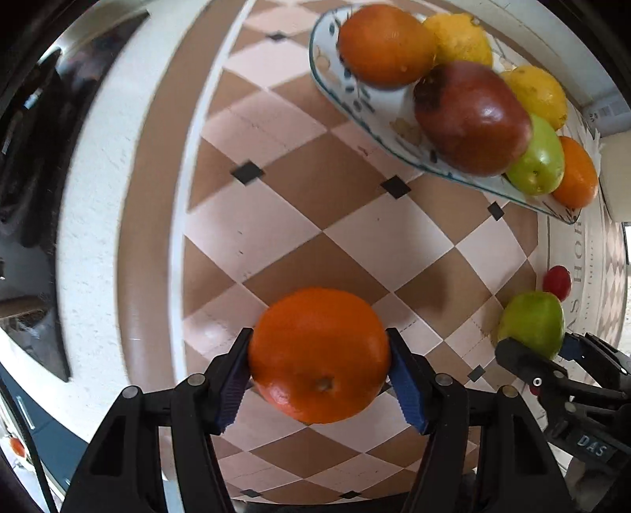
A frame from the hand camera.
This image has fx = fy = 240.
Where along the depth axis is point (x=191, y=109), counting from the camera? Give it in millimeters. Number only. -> 122
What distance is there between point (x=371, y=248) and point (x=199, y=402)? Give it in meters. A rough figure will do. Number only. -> 0.11
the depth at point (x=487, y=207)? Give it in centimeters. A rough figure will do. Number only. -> 14
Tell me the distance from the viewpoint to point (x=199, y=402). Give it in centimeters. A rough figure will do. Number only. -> 6
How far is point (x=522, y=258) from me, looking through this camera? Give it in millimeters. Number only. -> 147
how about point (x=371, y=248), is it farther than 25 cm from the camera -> No.
